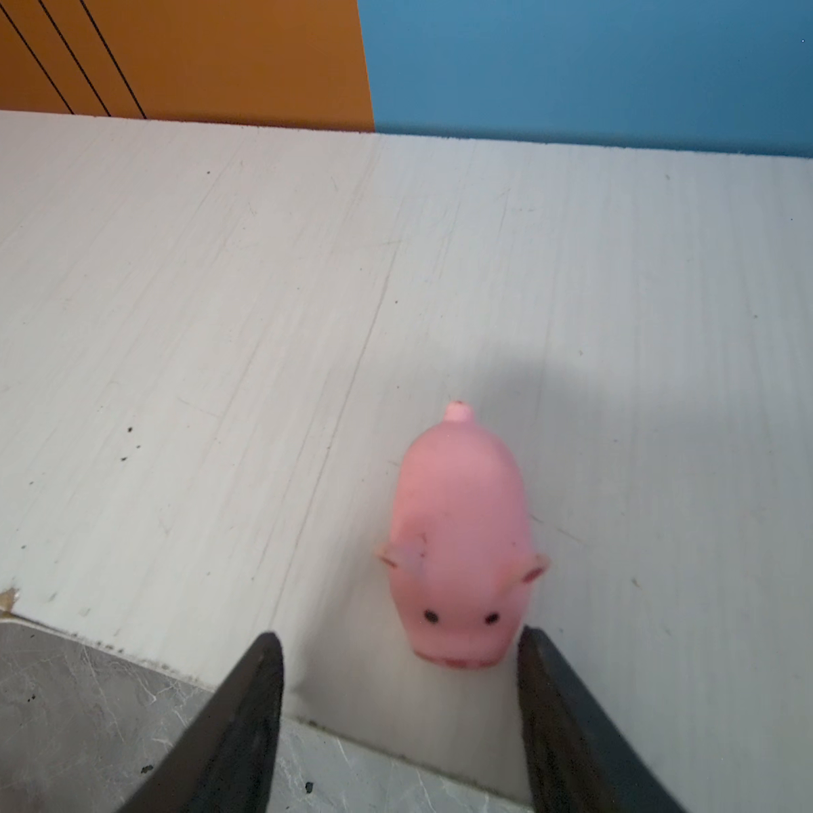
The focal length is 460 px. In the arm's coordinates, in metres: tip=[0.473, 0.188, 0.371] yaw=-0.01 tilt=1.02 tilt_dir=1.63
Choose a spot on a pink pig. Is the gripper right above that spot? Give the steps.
Pink pig: at (461, 543)
Where the gripper would land: (398, 657)
Error right in the picture ≈ 0.015 m
Error up in the picture ≈ 0.016 m
Picture right, in the arm's axes = (cos(yaw), sin(yaw)) = (cos(-0.01), sin(-0.01)) = (1.000, -0.010)
Picture up, in the arm's axes = (-sin(yaw), cos(yaw)) = (0.010, 1.000)
Move = error right · picture right + error up · picture up = 0.015 · (1.000, -0.010) + 0.016 · (0.010, 1.000) = (0.015, 0.016) m
Goal = tip + move = (0.473, 0.188) + (0.015, 0.016) = (0.488, 0.204) m
Distance to move = √(0.015² + 0.016²) = 0.022 m
Lined up (within 0.02 m)? 0.022 ≥ 0.02, so no
